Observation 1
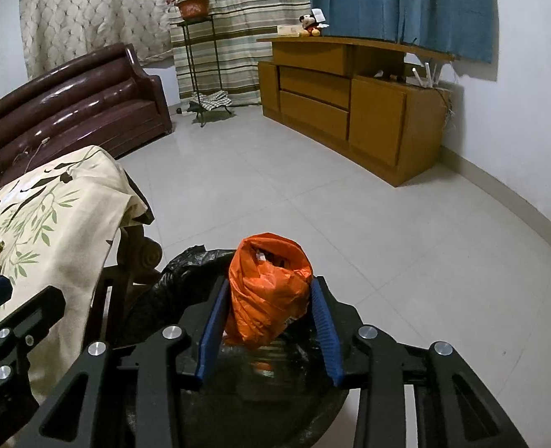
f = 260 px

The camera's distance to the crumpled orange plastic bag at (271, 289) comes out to 102 mm.
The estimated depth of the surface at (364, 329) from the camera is 76 mm.
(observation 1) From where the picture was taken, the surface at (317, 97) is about 1362 mm away.
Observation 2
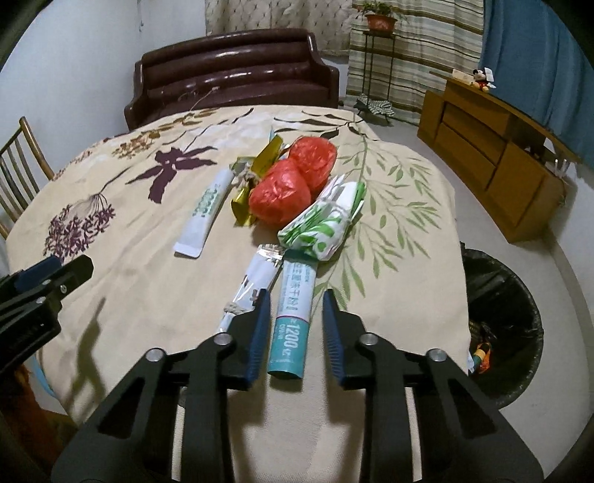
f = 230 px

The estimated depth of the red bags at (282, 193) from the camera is 150 mm.
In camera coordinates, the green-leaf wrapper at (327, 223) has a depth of 147 mm.
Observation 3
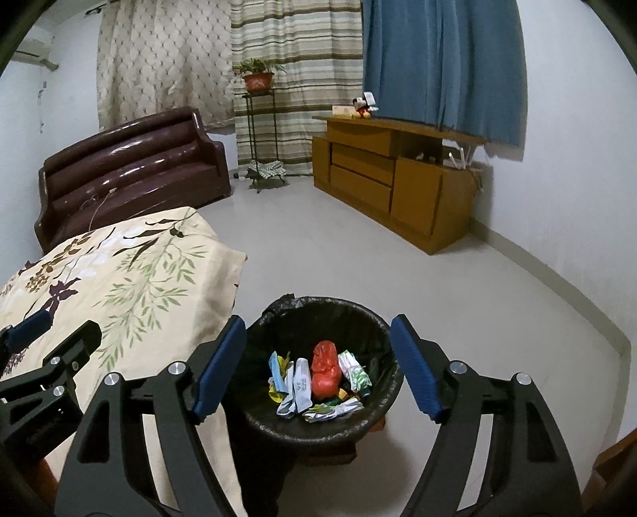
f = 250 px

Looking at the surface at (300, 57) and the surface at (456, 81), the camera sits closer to the surface at (456, 81).
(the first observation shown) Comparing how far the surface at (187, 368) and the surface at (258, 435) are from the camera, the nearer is the surface at (187, 368).
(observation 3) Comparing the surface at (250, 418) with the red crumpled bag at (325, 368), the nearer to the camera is the surface at (250, 418).
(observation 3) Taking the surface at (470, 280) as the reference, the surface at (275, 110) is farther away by 885 mm.
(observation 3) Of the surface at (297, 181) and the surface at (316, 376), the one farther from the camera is the surface at (297, 181).
